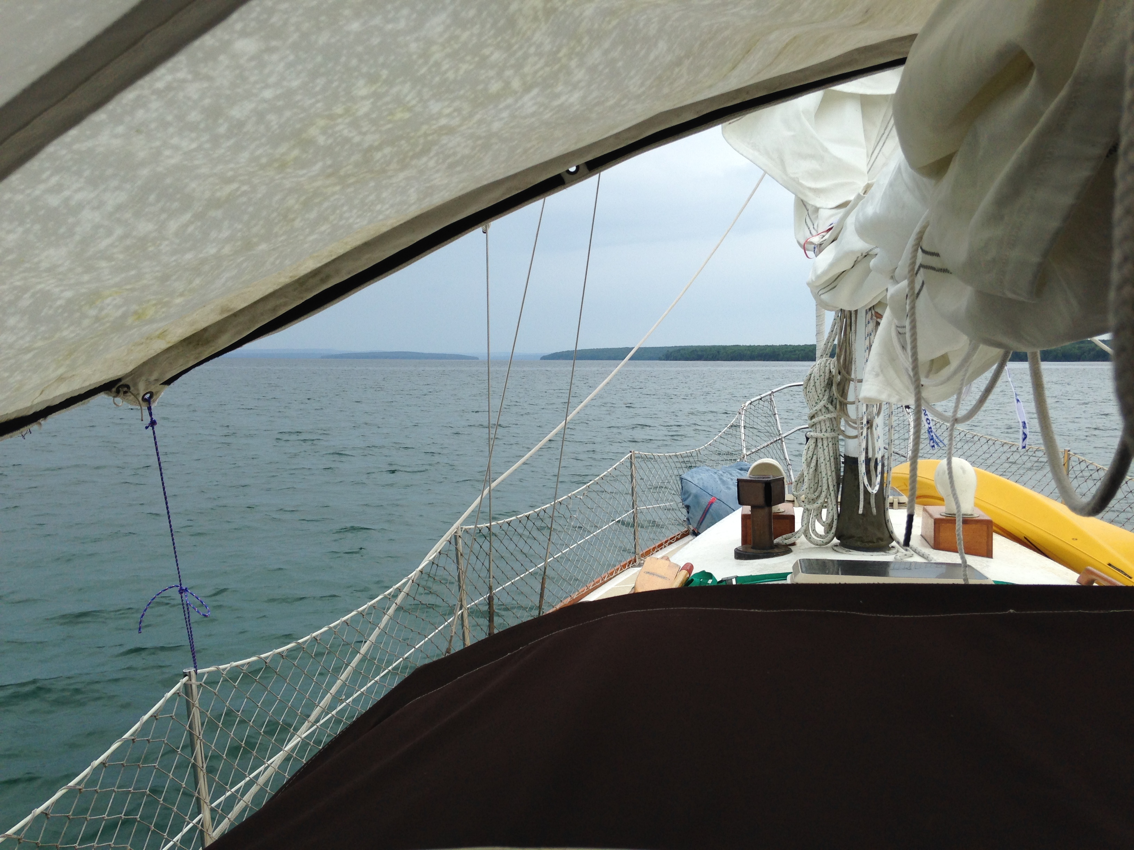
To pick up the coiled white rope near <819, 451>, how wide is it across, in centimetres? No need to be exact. 14
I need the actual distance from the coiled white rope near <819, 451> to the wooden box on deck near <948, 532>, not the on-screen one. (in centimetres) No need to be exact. 59
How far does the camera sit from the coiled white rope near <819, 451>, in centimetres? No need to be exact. 351
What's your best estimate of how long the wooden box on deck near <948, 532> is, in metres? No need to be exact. 0.29
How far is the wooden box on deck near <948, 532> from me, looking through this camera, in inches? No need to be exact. 134
